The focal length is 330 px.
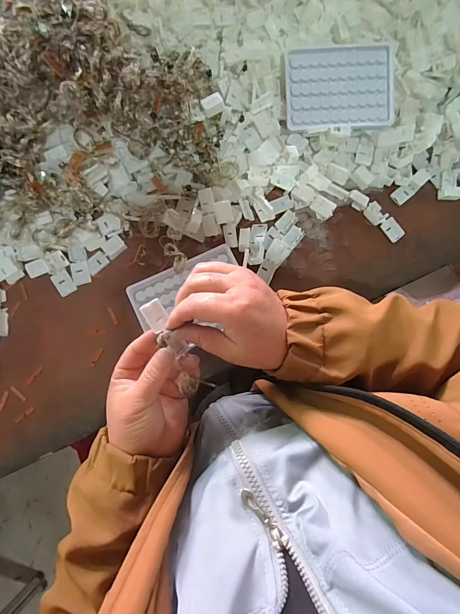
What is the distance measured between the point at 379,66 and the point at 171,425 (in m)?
0.48

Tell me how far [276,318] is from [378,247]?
0.740ft

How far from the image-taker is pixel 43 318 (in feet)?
1.27

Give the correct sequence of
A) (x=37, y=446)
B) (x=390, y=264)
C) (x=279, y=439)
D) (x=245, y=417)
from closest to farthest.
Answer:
(x=279, y=439)
(x=245, y=417)
(x=37, y=446)
(x=390, y=264)

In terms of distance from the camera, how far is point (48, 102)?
1.152 ft

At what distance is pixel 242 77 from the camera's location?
41.8cm

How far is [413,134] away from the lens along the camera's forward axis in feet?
1.41

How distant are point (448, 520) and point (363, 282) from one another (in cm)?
28.4

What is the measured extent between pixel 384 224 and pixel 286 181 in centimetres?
13.6

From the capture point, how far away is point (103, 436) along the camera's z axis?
297 millimetres

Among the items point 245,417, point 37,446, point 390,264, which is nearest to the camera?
point 245,417

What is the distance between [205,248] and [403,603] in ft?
1.16

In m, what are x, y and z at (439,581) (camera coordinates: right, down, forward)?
(0.104, 0.136, 0.165)

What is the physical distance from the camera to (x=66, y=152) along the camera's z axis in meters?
0.36

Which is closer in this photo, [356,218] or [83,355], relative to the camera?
[83,355]

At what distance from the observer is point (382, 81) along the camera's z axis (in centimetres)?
40.6

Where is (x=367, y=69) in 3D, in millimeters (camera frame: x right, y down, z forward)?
(167, -289, 405)

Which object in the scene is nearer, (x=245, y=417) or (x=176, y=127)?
(x=245, y=417)

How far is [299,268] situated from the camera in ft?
1.34

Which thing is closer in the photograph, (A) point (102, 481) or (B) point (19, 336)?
(A) point (102, 481)

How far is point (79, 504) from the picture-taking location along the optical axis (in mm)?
283

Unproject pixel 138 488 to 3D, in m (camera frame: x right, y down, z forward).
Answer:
(-0.077, 0.151, 0.278)

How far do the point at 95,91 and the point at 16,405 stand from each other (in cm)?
34.1
